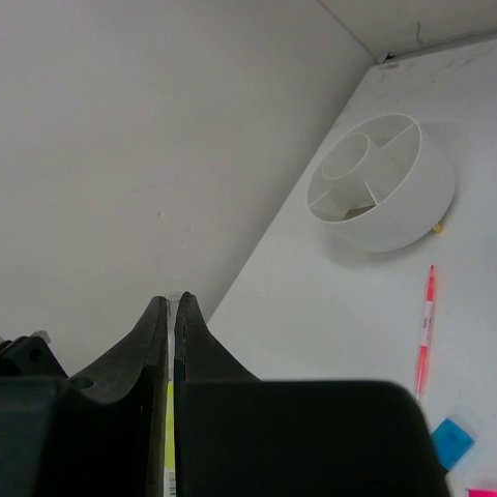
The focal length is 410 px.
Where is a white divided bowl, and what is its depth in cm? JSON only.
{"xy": [381, 186], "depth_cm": 44.3}
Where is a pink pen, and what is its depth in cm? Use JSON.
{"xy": [430, 302], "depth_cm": 41.6}
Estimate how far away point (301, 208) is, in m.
0.679
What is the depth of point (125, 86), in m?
0.642
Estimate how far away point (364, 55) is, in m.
0.754
